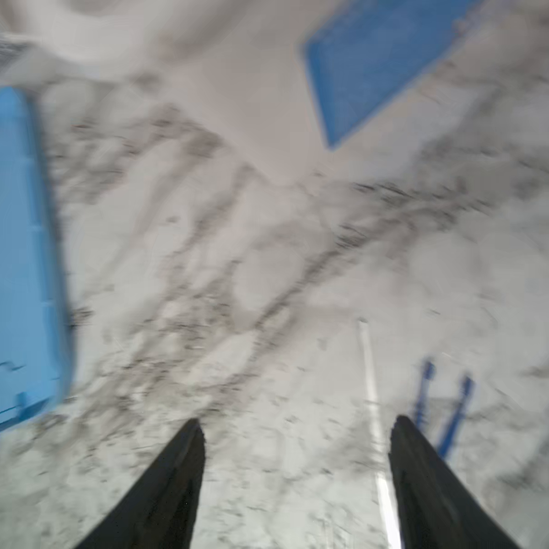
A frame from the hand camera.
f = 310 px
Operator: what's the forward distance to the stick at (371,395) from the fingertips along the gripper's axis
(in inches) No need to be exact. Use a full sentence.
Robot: Counting only the direction the gripper points, the stick at (371,395) is ahead of the jaw tips by 3 inches.
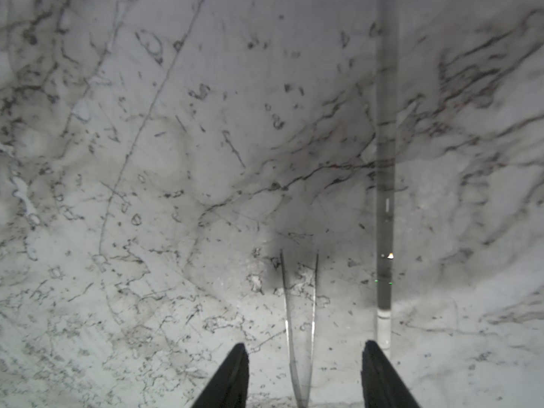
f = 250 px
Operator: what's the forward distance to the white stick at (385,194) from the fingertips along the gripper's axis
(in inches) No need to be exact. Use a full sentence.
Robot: Counting only the direction the gripper points, the white stick at (385,194) is ahead of the jaw tips by 1 inch.
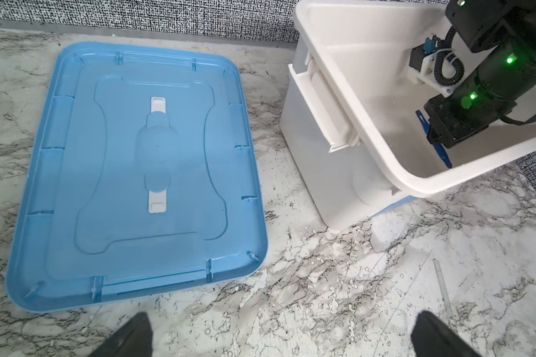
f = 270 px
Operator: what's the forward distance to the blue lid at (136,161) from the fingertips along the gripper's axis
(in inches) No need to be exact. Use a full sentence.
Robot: Counting only the direction the gripper points, the blue lid at (136,161) is ahead of the jaw tips by 10 inches.
